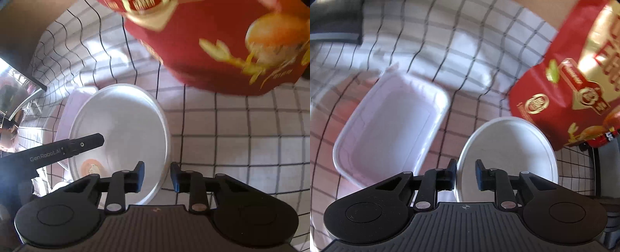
Q: Given 61cm, is the tub @ (x=71, y=104) nearer the camera than that?
A: yes
Q: For this image, is the camera closer to the bowl @ (x=120, y=120) or not, when compared with the bag @ (x=213, y=58)?
A: no
Q: How far away from the viewer does the spot at (x=144, y=86) sit?
A: 25.6cm
Q: Tell me how far into the scene the spot at (x=115, y=136) sits, measured from the camera.
A: 17.2cm
